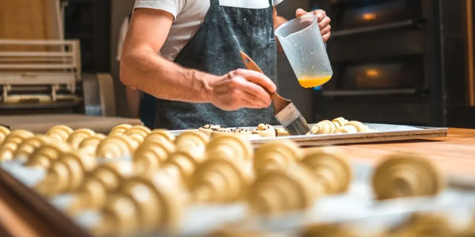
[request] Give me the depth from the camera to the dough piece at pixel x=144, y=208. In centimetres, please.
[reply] Maybe 112.1 centimetres.
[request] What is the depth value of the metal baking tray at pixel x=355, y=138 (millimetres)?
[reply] It's roughly 1897 millimetres from the lens.
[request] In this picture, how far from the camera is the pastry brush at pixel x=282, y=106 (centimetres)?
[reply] The pastry brush at pixel x=282, y=106 sits about 184.0 centimetres away.
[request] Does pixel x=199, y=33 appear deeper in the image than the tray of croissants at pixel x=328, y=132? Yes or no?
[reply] Yes.
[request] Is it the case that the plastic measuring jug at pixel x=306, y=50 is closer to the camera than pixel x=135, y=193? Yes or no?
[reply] No.
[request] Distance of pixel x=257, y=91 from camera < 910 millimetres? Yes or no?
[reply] No.
